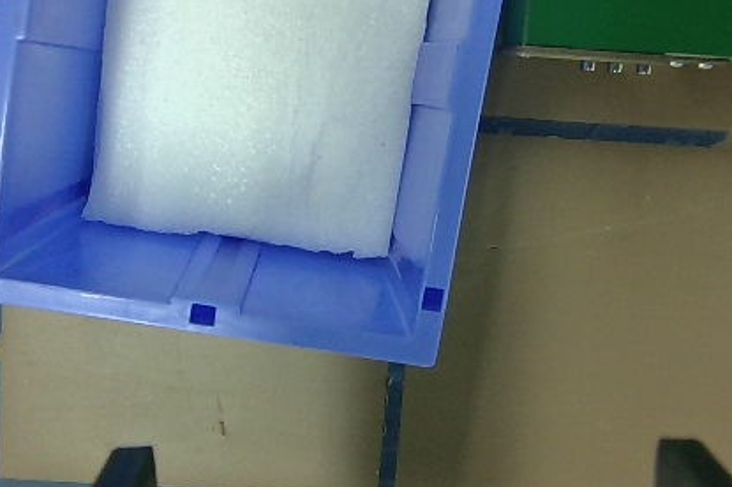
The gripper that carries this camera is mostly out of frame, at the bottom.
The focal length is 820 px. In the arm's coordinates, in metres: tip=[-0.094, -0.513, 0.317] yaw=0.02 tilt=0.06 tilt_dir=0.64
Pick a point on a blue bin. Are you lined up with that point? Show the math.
Blue bin: at (32, 254)
Spot straight below the gripper: (338, 234)
Offset right in the picture: about -0.142 m
Offset up in the picture: about 0.006 m (as if seen from straight overhead; perspective puts the point's pixel below the landing spot)
Picture right, in the arm's axes = (cos(yaw), sin(yaw)) = (cos(0.02), sin(0.02)) = (1.000, 0.020)
Picture up, in the arm's axes = (-sin(yaw), cos(yaw)) = (-0.020, 1.000)
Move = offset right * picture right + offset up * picture up = -0.142 * (1.000, 0.020) + 0.006 * (-0.020, 1.000) = (-0.142, 0.003) m
Target = tip + move = (-0.094, -0.513) + (-0.142, 0.003) = (-0.236, -0.510) m
Length of the move = sqrt((-0.142)^2 + 0.003^2) = 0.142 m
Lined up (within 0.02 m)? 0.142 >= 0.02, so no
